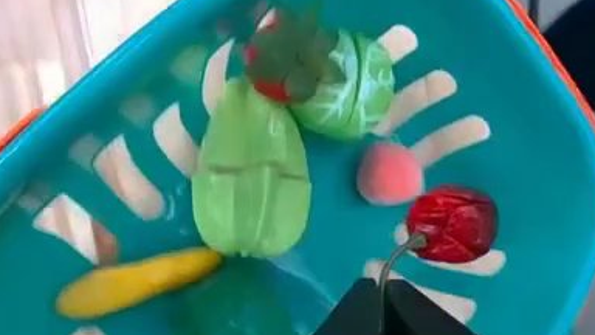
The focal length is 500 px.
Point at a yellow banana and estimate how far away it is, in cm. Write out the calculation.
Location: (112, 289)
Edge pixels: (133, 263), (143, 300)
Span in the image = √((143 - 133)² + (300 - 263)²) = 38 px
True span ≈ 1.6 cm
Depth = focal length · true span / span in the image = 500 · 1.6 / 38 = 21.1 cm
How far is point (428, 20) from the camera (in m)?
0.208
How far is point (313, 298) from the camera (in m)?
0.248
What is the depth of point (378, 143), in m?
0.244
